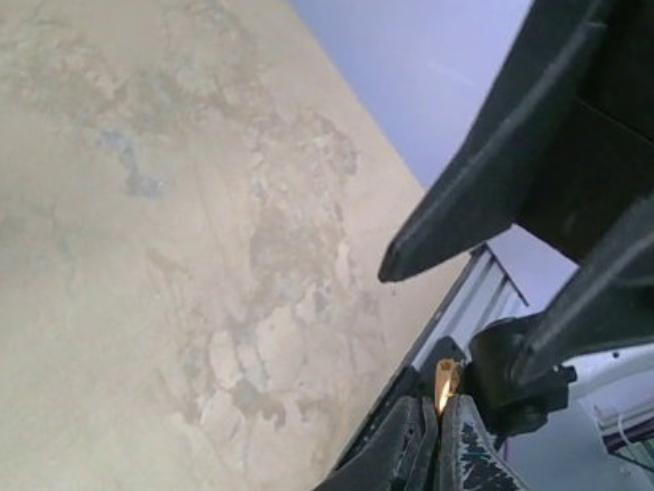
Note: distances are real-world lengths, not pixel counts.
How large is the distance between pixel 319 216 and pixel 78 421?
302mm

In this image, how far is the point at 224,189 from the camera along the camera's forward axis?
1.922 ft

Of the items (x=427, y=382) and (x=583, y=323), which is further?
(x=427, y=382)

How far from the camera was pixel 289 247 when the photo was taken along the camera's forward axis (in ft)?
1.988

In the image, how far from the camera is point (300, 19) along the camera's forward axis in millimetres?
801

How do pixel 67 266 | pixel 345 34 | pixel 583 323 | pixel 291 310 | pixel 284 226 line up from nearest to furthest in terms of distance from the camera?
1. pixel 583 323
2. pixel 67 266
3. pixel 291 310
4. pixel 284 226
5. pixel 345 34

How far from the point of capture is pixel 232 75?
66.5cm

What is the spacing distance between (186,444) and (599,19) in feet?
1.184

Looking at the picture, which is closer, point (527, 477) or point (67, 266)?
point (67, 266)

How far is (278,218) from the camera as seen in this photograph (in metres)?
0.616

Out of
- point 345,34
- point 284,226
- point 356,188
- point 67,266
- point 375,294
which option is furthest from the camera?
point 345,34

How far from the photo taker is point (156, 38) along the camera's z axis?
61.8 centimetres

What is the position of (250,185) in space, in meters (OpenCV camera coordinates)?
(-0.061, -0.050, 0.610)

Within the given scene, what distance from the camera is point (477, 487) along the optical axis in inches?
3.43

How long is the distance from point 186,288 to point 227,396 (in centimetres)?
8.2

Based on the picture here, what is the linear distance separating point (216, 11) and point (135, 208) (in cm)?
26.8

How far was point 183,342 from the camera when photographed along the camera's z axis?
1.594 feet

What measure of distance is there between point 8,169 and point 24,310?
0.307ft

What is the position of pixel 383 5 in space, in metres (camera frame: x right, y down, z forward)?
(0.066, -0.265, 0.777)

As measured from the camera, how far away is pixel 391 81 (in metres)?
0.811

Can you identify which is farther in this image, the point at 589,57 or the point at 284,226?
the point at 284,226

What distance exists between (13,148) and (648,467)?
0.829m

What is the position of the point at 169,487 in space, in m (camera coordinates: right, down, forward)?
(-0.092, 0.145, 0.426)
